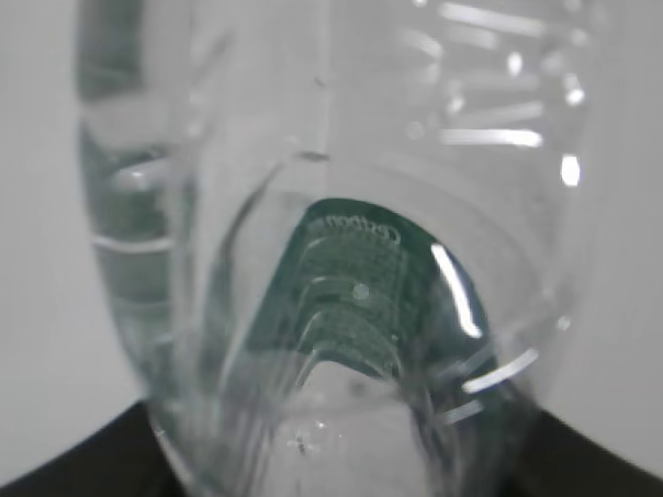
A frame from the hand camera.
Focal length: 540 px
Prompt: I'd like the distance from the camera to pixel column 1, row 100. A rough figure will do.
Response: Approximately 27 cm

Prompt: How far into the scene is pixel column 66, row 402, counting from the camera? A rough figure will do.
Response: Approximately 36 cm

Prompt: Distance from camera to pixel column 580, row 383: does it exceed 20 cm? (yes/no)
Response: Yes

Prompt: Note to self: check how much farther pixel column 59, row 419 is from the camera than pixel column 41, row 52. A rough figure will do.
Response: Approximately 7 cm

